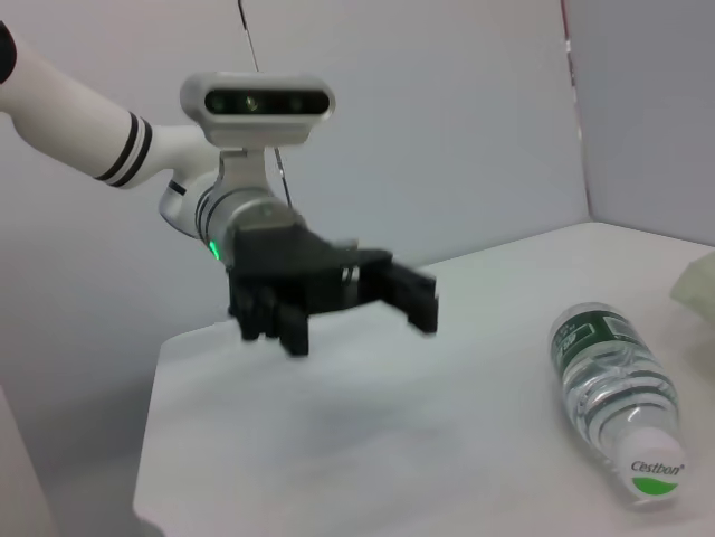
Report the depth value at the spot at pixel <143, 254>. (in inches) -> 32.7 inches
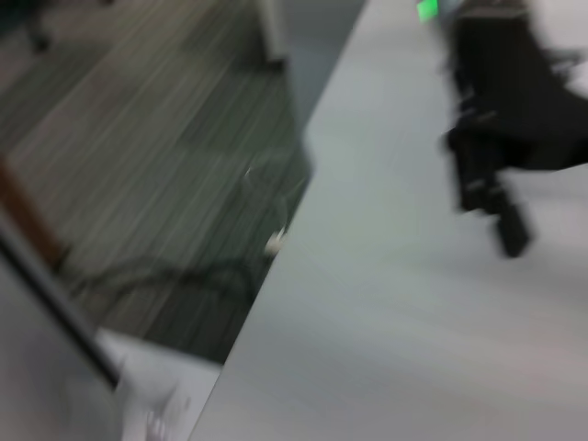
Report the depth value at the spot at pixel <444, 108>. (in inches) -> 19.1 inches
